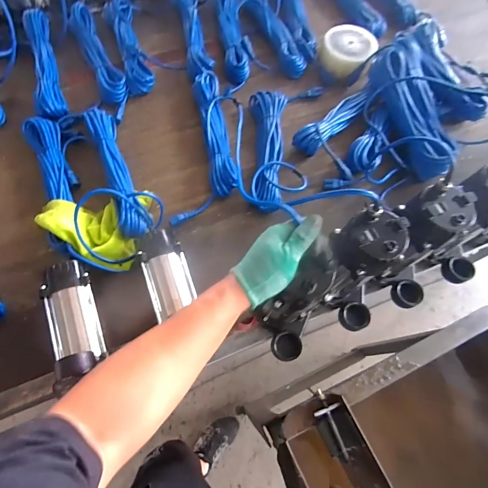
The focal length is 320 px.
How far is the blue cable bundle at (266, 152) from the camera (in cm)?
78.6
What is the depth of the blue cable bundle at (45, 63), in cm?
82.2
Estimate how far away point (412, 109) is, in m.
0.779
